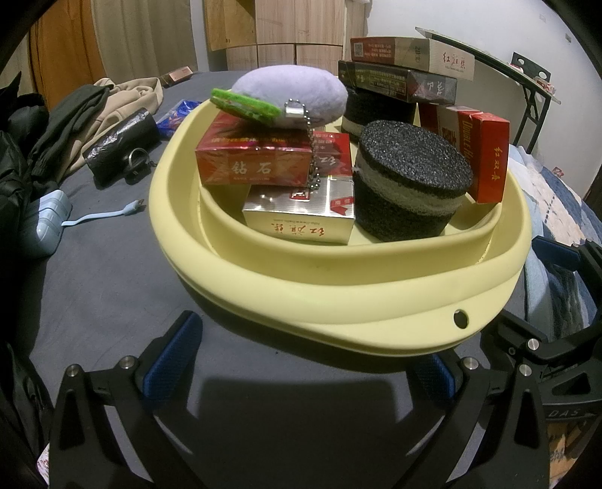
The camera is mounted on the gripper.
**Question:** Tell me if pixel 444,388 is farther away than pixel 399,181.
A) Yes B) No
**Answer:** B

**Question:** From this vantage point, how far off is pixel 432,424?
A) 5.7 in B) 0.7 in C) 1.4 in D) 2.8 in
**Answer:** D

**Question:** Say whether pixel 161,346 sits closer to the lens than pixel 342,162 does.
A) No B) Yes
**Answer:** B

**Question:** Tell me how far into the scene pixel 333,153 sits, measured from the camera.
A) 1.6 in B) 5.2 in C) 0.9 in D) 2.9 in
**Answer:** B

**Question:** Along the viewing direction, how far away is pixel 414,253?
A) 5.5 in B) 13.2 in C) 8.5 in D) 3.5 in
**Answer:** D

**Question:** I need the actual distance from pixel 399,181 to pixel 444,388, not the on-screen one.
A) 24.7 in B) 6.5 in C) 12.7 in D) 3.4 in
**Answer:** D

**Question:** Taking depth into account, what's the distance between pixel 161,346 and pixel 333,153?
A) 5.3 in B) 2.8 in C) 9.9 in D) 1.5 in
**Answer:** A

